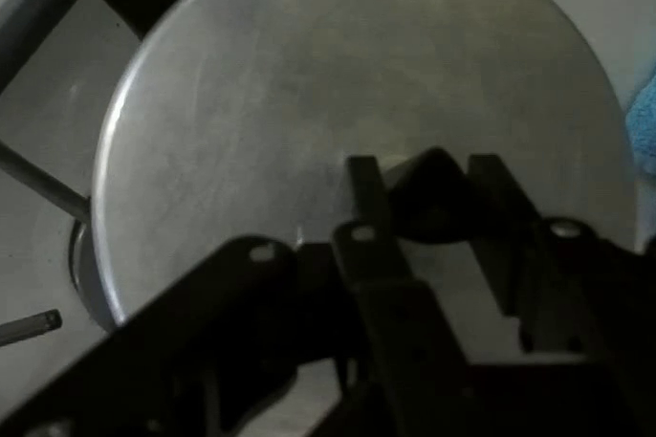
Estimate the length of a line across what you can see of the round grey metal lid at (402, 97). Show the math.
Real span ≈ 13.8 cm
Edges: (100, 142), (601, 68)
Span in pixels = √((601 − 100)² + (142 − 68)²) = 506 px
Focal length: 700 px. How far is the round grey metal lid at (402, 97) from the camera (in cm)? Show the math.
Distance from the camera = focal length × real span / span in pixels = 700 × 13.8 / 506 = 19.1 cm
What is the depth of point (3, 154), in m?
0.257
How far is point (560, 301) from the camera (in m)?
0.107
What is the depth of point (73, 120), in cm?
29.9
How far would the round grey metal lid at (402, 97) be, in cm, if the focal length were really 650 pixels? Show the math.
Distance from the camera = focal length × real span / span in pixels = 650 × 13.8 / 506 = 17.7 cm
